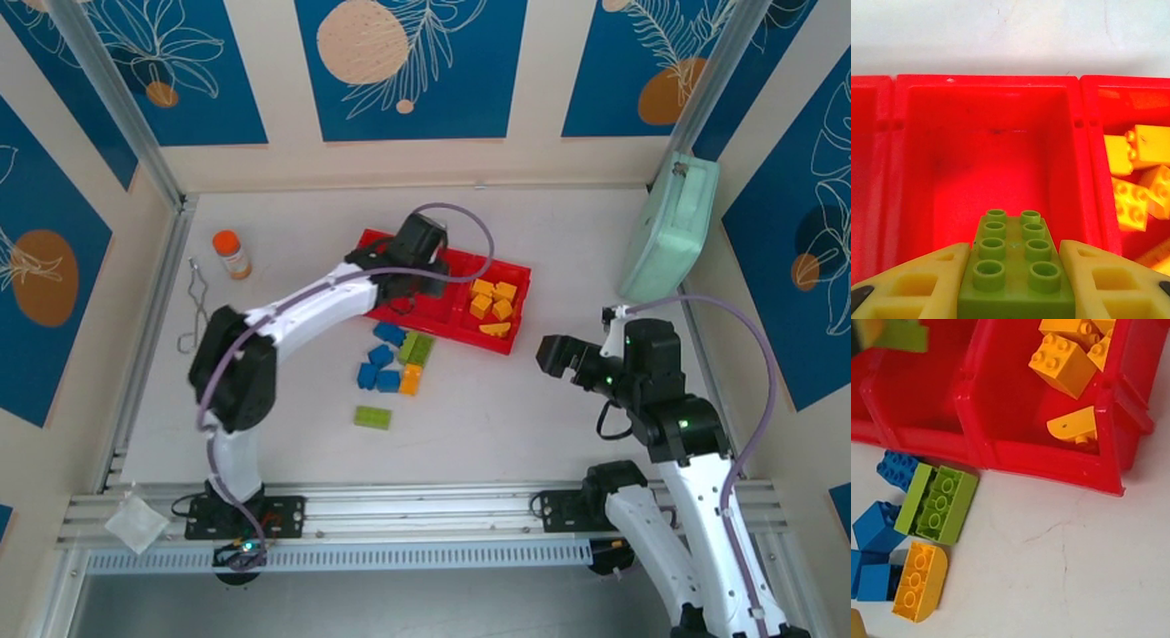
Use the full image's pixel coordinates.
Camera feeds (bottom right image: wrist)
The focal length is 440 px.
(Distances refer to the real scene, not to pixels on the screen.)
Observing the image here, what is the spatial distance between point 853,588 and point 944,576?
0.284 ft

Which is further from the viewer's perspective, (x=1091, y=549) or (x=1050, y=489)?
(x=1050, y=489)

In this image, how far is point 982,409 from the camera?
32.6cm

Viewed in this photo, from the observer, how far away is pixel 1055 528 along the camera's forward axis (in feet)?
1.109

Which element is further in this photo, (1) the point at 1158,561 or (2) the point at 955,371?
(2) the point at 955,371

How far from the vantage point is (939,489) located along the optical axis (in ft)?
1.324

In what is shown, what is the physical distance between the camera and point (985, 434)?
33.3cm

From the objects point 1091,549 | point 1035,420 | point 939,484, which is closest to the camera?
point 1091,549

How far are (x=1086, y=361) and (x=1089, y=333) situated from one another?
0.024 meters

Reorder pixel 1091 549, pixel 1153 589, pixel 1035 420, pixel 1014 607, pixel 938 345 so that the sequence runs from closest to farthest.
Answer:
pixel 1153 589 < pixel 1091 549 < pixel 1014 607 < pixel 1035 420 < pixel 938 345

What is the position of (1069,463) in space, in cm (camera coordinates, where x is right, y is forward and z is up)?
(4.1, 29.5, 1.0)

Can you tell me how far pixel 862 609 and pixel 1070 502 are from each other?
0.245 meters

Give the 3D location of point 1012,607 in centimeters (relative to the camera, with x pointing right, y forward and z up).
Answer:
(0.2, 34.2, -10.0)

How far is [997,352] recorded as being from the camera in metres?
0.330

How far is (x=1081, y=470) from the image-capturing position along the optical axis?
29.1cm

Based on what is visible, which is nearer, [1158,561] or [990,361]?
[1158,561]

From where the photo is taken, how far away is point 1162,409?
30.8 cm

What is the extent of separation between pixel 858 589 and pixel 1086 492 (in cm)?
22.6

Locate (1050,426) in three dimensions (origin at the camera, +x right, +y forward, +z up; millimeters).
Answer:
(31, 324, 38)

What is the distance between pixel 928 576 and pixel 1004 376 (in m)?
0.176

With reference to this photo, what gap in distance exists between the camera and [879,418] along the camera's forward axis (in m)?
0.411

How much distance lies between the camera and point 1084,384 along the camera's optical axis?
34.7 centimetres
